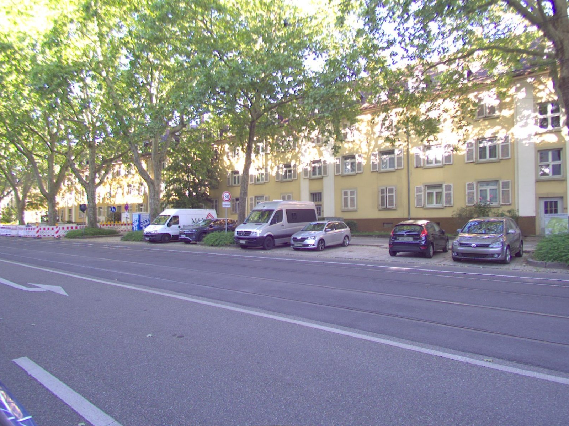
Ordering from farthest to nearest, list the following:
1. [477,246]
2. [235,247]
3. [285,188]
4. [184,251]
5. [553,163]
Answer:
[285,188], [553,163], [235,247], [184,251], [477,246]

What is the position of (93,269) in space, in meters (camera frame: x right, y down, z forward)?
(-5.86, 1.68, 10.75)

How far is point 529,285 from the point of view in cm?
758

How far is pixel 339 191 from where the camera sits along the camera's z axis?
101 ft

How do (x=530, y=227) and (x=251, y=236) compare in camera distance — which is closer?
(x=251, y=236)

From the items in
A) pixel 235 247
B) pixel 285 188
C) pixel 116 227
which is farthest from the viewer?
pixel 116 227

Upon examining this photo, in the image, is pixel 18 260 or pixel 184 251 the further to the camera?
pixel 184 251

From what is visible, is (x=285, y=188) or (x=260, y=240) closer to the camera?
(x=260, y=240)

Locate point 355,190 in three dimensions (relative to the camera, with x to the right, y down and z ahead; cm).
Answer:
(596, -182, 2995)

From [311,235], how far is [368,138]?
48.6ft

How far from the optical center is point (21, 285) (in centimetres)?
810

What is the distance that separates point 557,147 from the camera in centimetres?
2178

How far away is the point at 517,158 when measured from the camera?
2305 cm

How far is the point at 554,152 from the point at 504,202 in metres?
4.47

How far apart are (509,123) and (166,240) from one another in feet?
78.6

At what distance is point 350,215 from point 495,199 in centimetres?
1054

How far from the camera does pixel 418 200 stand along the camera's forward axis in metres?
26.8

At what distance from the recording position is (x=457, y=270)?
33.0ft

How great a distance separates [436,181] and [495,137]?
14.9ft

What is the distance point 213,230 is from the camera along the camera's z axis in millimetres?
23628

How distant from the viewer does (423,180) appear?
26641mm

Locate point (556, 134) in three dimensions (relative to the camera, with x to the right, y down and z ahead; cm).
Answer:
(1644, -462, 2178)

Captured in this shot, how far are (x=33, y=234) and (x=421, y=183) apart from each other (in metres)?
36.6
